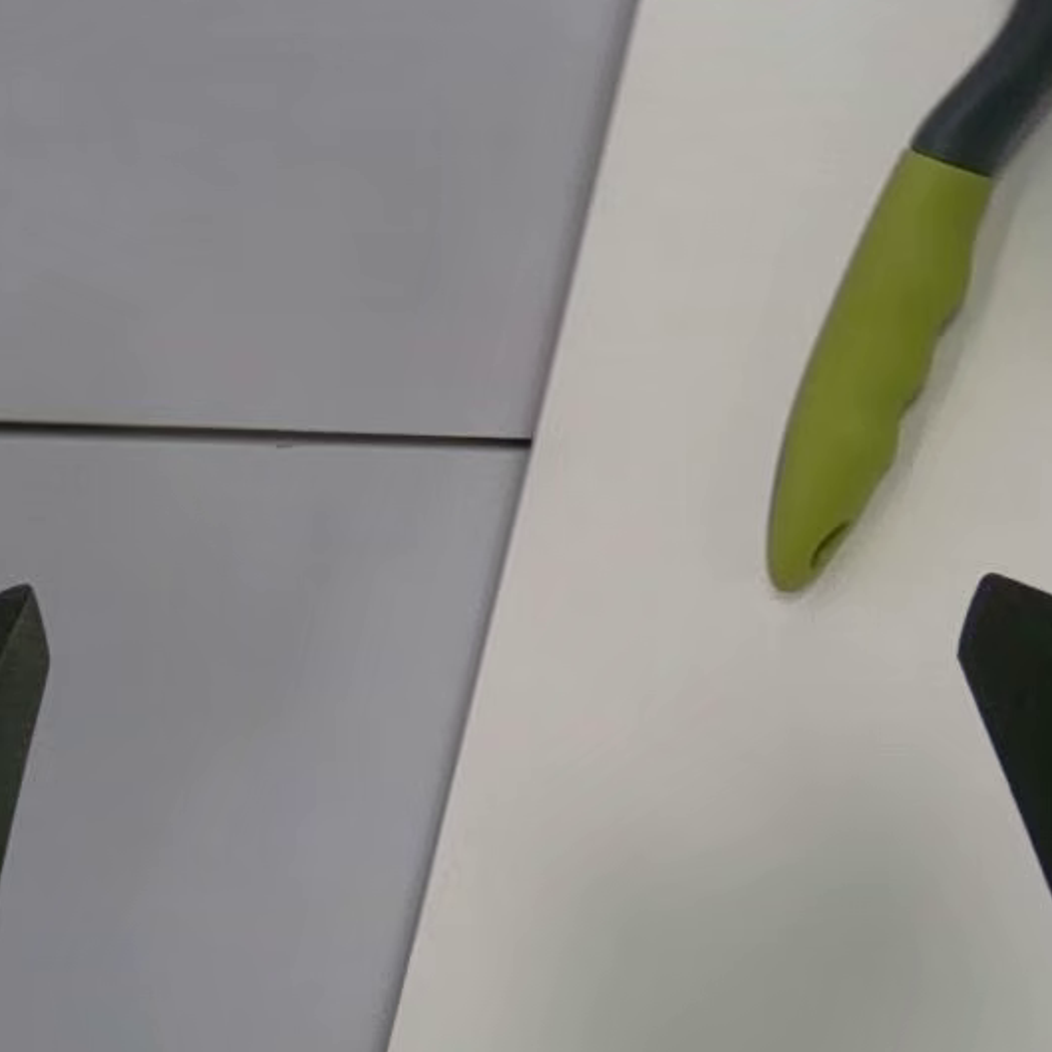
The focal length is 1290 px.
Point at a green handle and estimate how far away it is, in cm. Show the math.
Pixel: (903, 289)
Endpoints: (778, 586), (953, 168)
Span in the image = sqrt((953 - 778)^2 + (586 - 168)^2) = 453 px
Real span: about 11.5 cm
Distance from the camera = focal length * real span / span in the image = 1290 * 11.5 / 453 = 32.7 cm
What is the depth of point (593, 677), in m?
0.446
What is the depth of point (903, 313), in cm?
32.4
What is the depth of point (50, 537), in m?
0.357
